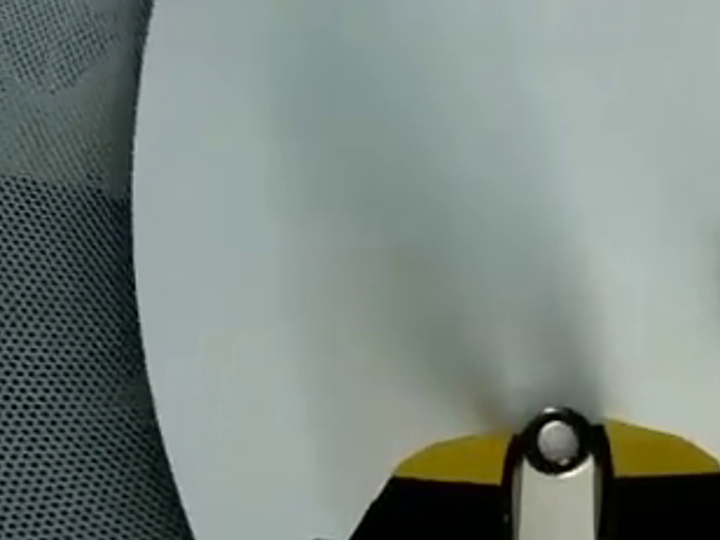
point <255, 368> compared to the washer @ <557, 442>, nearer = washer @ <557, 442>
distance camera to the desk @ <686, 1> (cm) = 12.3
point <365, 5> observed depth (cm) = 16.3
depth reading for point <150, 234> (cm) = 17.7
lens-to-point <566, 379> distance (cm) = 11.9
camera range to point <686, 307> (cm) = 11.0
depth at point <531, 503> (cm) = 11.7
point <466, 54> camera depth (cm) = 14.6
